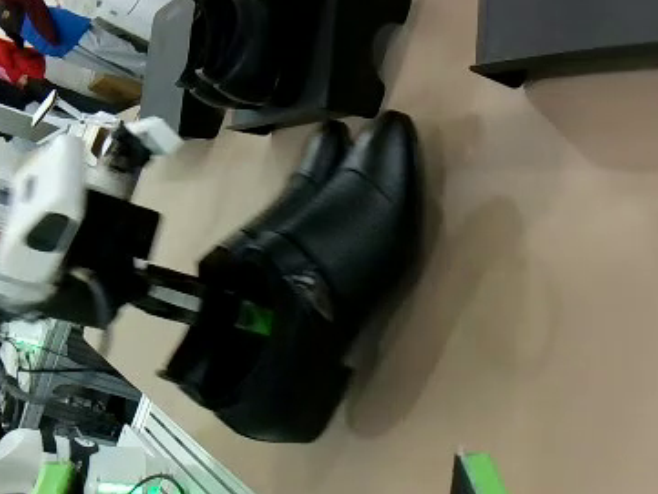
### Estimate how far the spot at pixel [336, 440] lies from the spot at pixel [274, 148] in the physical scene. In inches, please. A rough figure will do.
16in

### Tell me how far into the scene the spot at pixel [336, 440] sits, measured from the camera. In inches, please. A rough figure will do.
21in

### What's the range from the camera to the spot at pixel [514, 139]? In inches, please. A rough figure will do.
20in

### Next, the distance between the spot at pixel [277, 143] and the spot at pixel [551, 336]. In inches, please. A rough figure will do.
20in

### Find the real distance, not the image one, between the spot at pixel [219, 427] and the spot at pixel [514, 139]. In inches, please. A rough figure will do.
17in

### depth from camera for the spot at pixel [277, 143]
In inches, please. A rough figure will do.
32in

